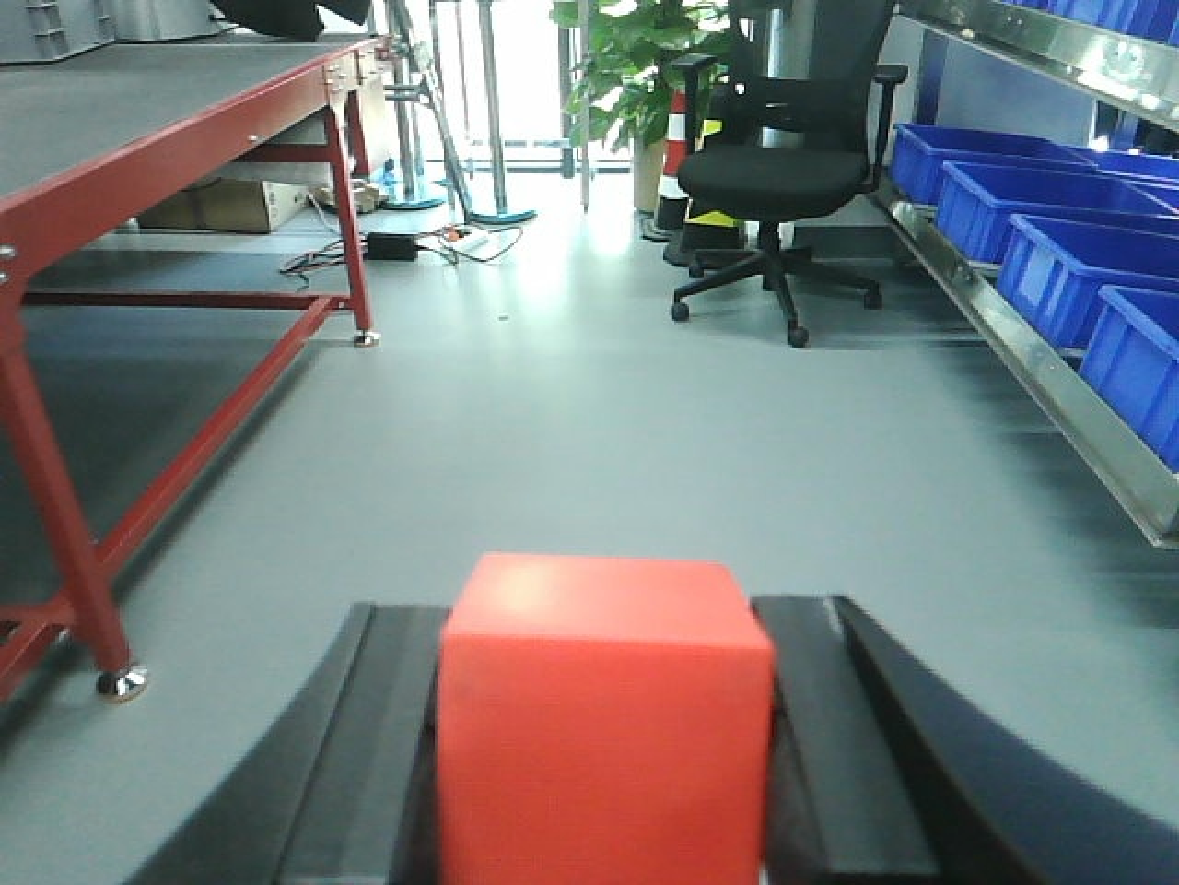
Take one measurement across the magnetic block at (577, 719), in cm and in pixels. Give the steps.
Actual span ~ 3.2 cm
Endpoints: (439, 719), (769, 719)
Span in pixels = 769 - 439 = 330 px
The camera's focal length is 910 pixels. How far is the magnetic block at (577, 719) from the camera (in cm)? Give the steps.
Depth = focal length * actual span / span in pixels = 910 * 3.2 / 330 = 8.8 cm
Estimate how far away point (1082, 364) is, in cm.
159.4
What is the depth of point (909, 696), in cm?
8.5
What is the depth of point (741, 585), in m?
1.65
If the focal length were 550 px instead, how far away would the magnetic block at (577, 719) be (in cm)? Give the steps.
Depth = focal length * actual span / span in pixels = 550 * 3.2 / 330 = 5.3 cm
